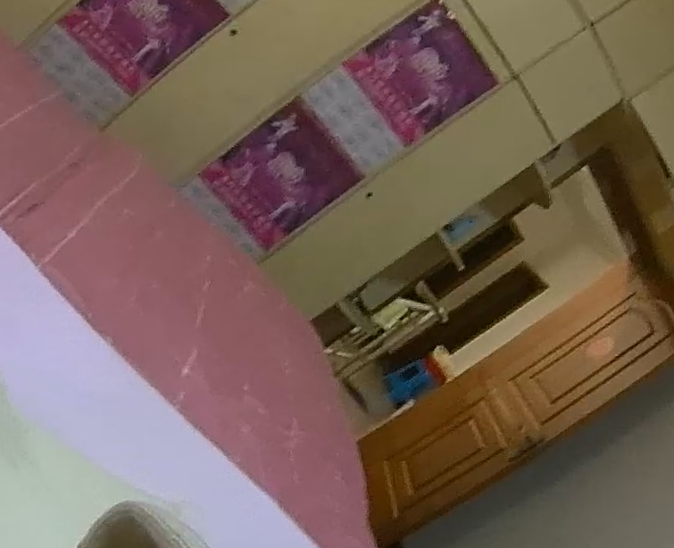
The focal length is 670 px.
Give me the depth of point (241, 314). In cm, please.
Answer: 153.2 centimetres from the camera.
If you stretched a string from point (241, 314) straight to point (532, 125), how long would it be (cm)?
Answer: Somewhere around 159.6 centimetres.
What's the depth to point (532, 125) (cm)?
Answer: Looks like 255.9 centimetres.
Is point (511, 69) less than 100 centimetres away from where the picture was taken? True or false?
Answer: false
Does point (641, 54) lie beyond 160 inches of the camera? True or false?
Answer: false
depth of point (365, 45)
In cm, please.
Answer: Looks like 232.7 centimetres.
